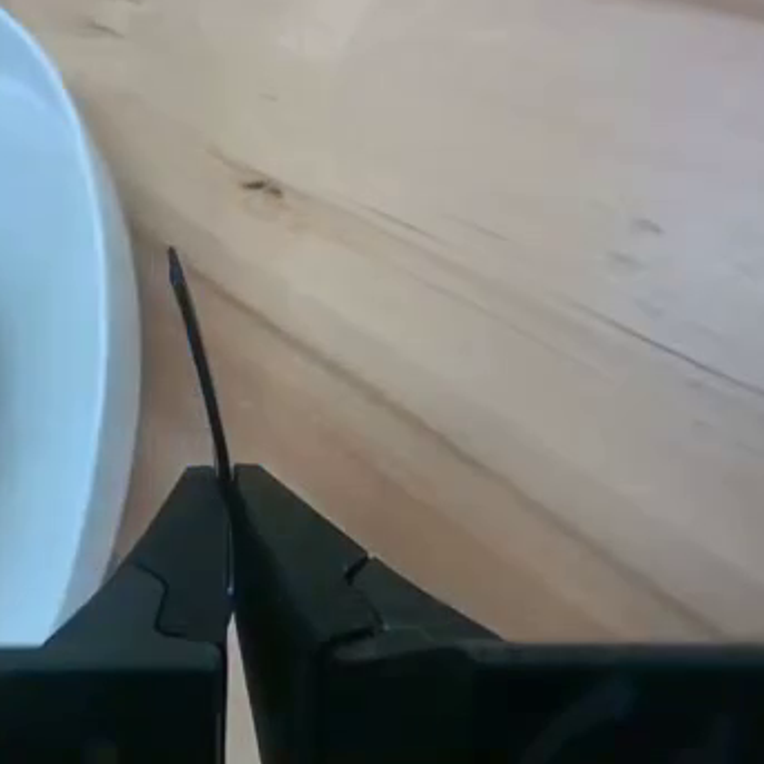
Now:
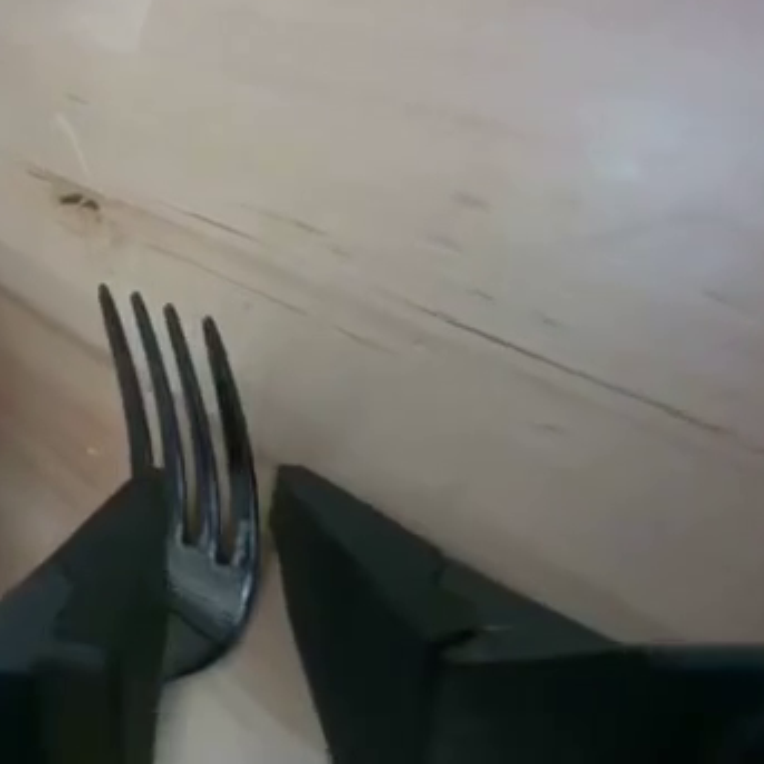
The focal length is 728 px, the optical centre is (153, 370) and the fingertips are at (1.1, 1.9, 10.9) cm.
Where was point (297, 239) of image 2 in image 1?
[477, 241]
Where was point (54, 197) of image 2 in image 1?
[237, 181]
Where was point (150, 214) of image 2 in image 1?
[335, 207]
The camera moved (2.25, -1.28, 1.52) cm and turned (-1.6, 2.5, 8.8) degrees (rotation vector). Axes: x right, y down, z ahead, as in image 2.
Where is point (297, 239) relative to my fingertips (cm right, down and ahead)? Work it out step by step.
Match in image 1: (477, 241)
Lens distortion: small
Without the rotation = (477, 241) rotated by (1.6, -2.5, -8.8) degrees = (417, 177)
Shift in x = 417 - 297 = 120 px
Pixels from centre = 417 - 153 = 264 px
Depth = (focal length * move right - pixels from centre * move ahead) / shift = (728 * 2.25 - 264 * 1.52) / 120 = (1638 - 401.28) / 120 = 1236.72 / 120 = 10.3 cm
Right of the camera = (x - centre x) * depth / focal length = (297 - 153) * 10.3 / 728 = 2.0 cm
Down from the camera = (y - centre y) * depth / focal length = (239 - 370) * 10.3 / 728 = -1.9 cm
From the fingertips = (right, down, depth) - fingertips = (2.0, -1.9, 10.3) - (1.1, 1.9, 10.9) = (0.9, -3.8, -0.6) cm
Between the fingers? no
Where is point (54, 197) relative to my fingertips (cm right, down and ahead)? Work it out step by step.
Match in image 1: (237, 181)
Lens distortion: small
Without the rotation = (237, 181) rotated by (1.6, -2.5, -8.8) degrees = (174, 152)
Shift in x = 174 - 54 = 120 px
Pixels from centre = 174 - 153 = 21 px
Depth = (focal length * move right - pixels from centre * move ahead) / shift = (728 * 2.25 - 21 * 1.52) / 120 = (1638 - 31.92) / 120 = 1606.08 / 120 = 13.4 cm
Right of the camera = (x - centre x) * depth / focal length = (54 - 153) * 13.4 / 728 = -1.8 cm
Down from the camera = (y - centre y) * depth / focal length = (197 - 370) * 13.4 / 728 = -3.2 cm
From the fingertips = (right, down, depth) - fingertips = (-1.8, -3.2, 13.4) - (1.1, 1.9, 10.9) = (-2.9, -5.1, 2.5) cm
Between the fingers? no
